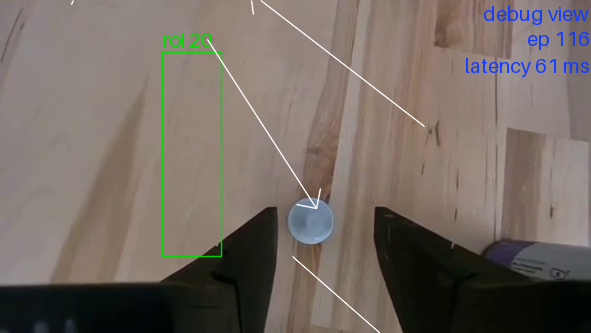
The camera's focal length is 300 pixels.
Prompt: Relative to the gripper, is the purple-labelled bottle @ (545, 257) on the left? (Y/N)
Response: N.

